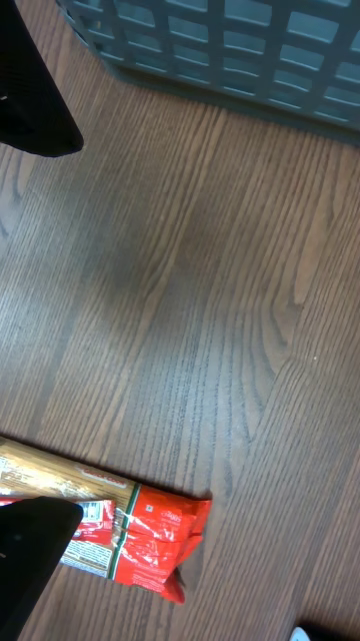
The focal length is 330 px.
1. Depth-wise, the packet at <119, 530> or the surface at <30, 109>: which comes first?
the surface at <30, 109>
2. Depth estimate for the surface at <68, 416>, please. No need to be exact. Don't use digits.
thirty-one centimetres
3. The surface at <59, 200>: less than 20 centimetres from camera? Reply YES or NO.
NO
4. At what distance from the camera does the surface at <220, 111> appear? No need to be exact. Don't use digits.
thirty centimetres
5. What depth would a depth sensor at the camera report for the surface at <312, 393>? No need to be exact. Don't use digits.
twenty-nine centimetres
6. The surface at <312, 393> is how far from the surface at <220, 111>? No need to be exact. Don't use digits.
twenty-seven centimetres
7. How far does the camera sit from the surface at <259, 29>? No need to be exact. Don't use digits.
eighteen centimetres
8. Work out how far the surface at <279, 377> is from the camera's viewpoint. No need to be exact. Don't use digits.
twenty-nine centimetres
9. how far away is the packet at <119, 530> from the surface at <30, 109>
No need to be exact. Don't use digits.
thirty centimetres
